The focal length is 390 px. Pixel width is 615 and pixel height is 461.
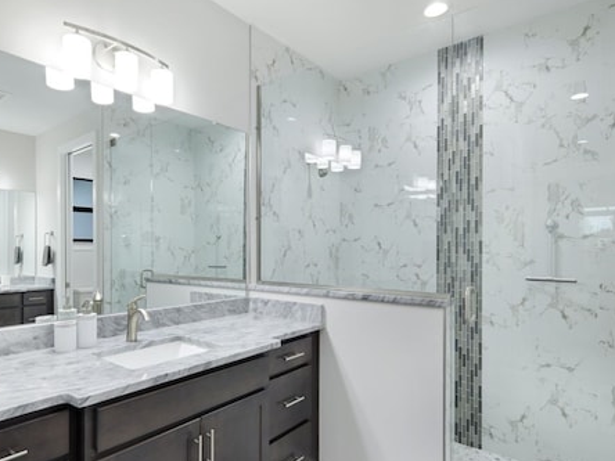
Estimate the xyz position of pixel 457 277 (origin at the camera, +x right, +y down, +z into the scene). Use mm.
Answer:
(775, 255, 2125)

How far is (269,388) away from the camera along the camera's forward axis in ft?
5.76

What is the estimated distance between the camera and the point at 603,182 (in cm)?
231

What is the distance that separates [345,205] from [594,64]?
1.49 metres

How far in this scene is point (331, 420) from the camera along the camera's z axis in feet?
6.91

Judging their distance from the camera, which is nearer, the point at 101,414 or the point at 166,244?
the point at 101,414

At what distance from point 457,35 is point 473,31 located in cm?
11

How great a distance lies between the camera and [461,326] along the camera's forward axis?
7.30 ft

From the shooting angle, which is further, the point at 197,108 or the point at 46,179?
the point at 197,108

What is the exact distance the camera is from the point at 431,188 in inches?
87.2

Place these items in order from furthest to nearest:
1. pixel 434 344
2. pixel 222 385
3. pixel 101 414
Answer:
pixel 434 344 → pixel 222 385 → pixel 101 414

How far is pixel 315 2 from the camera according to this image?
2.27m

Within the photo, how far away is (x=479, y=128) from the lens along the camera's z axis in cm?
226

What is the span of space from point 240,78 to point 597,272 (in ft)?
7.74

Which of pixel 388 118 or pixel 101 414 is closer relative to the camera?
pixel 101 414

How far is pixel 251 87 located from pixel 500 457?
111 inches

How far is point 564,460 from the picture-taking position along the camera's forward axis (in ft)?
7.75

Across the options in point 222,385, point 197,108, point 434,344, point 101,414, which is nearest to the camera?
point 101,414

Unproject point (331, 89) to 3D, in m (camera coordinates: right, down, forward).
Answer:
(0.15, -0.98, 2.81)

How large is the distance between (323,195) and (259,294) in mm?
868

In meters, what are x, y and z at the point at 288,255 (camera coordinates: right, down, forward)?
(-0.14, 0.18, 2.69)

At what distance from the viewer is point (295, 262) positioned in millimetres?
2682

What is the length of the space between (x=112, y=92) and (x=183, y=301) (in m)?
1.12
